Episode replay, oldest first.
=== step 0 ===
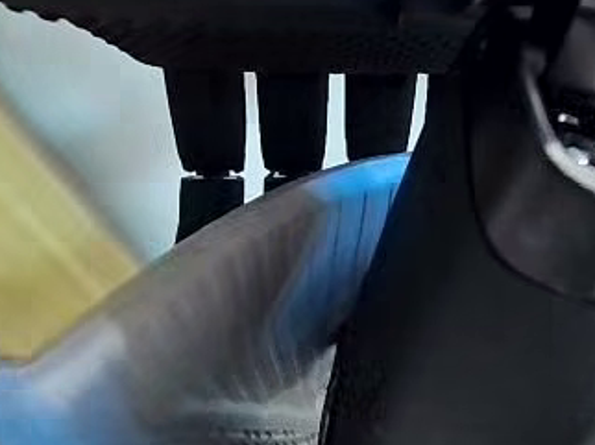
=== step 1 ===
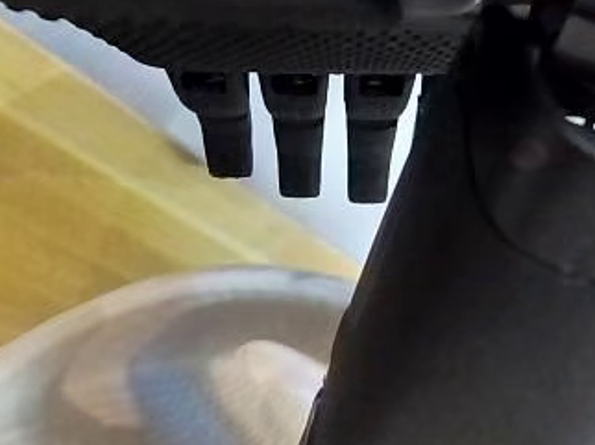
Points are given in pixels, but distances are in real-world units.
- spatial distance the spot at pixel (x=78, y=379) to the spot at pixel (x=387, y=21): 132 mm.
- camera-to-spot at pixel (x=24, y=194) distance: 174 mm.
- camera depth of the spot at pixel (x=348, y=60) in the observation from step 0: 78 mm.
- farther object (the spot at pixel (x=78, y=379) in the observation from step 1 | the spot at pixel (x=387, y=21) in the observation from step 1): The spot at pixel (x=78, y=379) in the observation from step 1.
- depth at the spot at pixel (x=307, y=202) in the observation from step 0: 94 mm.
